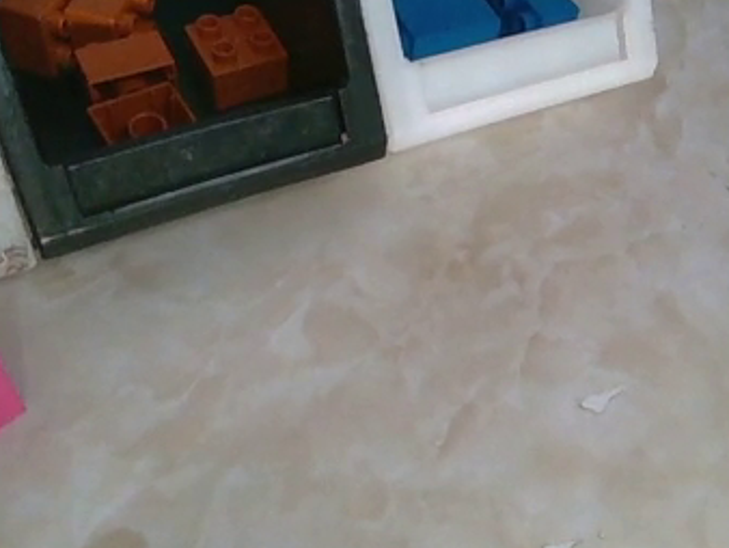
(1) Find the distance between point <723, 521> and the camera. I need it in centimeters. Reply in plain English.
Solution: Looks like 25.7 cm.
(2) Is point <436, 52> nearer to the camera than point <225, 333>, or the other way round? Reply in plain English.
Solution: Point <225, 333>.
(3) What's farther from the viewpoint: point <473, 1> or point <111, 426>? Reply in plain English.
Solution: The farther one is point <473, 1>.
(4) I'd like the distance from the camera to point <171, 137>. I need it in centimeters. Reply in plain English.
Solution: I'd estimate 27.2 cm.
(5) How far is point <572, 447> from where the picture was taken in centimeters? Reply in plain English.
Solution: Maybe 26.8 cm.
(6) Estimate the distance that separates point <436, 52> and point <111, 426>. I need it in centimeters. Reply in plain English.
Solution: It comes to 18.3 cm.
